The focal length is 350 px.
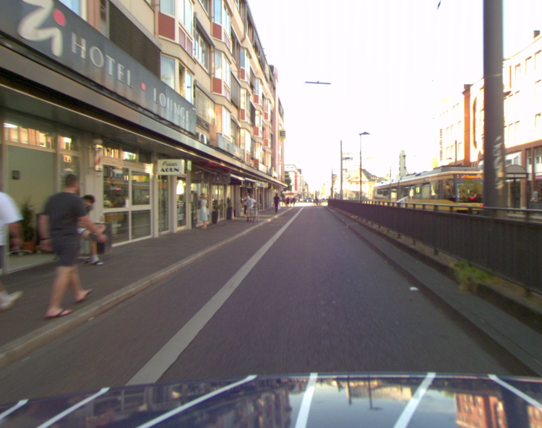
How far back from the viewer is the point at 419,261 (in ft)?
22.0

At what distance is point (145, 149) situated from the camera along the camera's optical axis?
38.8ft

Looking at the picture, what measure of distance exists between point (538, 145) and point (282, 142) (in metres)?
33.1

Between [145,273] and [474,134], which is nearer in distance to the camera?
[145,273]

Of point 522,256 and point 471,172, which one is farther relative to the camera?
point 471,172

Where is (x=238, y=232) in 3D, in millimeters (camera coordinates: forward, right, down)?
(16256, -1352, 814)

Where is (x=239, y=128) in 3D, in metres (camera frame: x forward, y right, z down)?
(25.39, -2.14, -6.17)

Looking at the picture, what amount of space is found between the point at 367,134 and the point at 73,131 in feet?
43.2

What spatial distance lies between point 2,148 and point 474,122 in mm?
53731

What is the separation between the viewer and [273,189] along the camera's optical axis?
4571 cm

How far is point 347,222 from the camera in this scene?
18616mm

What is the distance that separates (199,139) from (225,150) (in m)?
3.18

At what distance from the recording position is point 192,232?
15290 mm

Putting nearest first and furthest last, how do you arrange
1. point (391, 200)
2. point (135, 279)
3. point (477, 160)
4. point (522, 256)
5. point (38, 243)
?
point (522, 256), point (38, 243), point (135, 279), point (391, 200), point (477, 160)

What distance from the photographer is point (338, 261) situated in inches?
340

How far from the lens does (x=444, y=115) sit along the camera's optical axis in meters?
55.1

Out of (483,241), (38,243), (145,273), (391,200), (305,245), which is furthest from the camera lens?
(391,200)

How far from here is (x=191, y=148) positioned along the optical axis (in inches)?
500

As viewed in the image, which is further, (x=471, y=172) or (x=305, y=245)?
(x=471, y=172)

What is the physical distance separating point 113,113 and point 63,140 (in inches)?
93.4

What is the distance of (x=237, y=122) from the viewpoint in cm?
2379

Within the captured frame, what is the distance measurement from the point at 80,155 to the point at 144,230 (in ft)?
13.7

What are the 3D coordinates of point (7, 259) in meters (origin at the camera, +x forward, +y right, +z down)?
(4.57, -3.06, 0.52)
